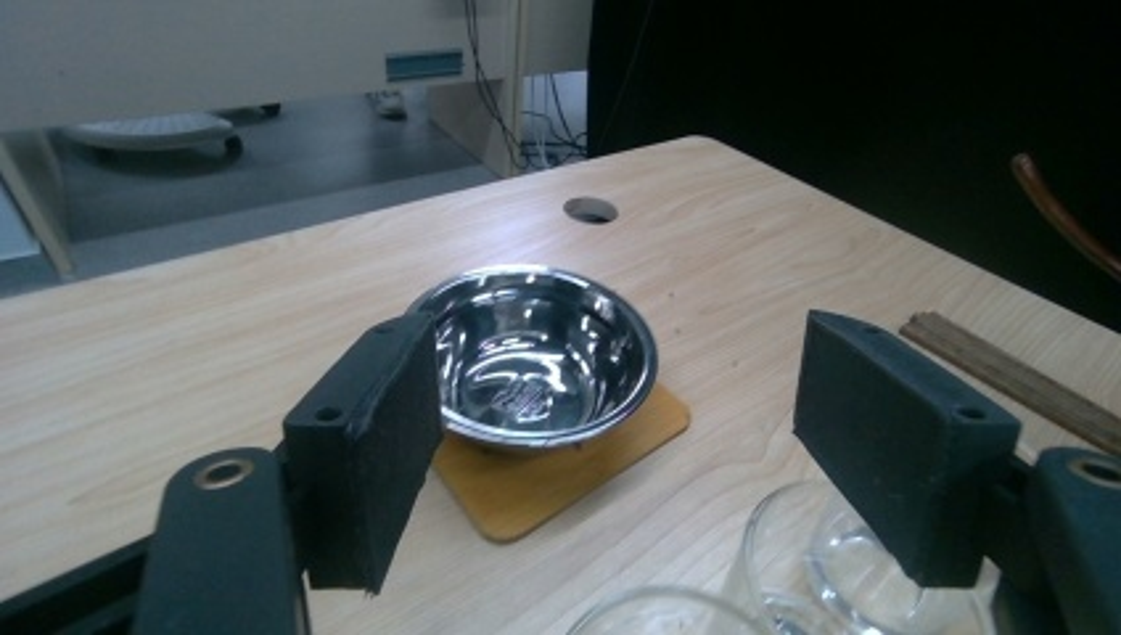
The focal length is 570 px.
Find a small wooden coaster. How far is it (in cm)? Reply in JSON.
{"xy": [511, 488], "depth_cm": 28.0}
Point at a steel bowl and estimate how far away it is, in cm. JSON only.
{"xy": [545, 350], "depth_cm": 33.9}
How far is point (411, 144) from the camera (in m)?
1.951
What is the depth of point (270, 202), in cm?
157.5
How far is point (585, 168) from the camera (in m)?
0.583
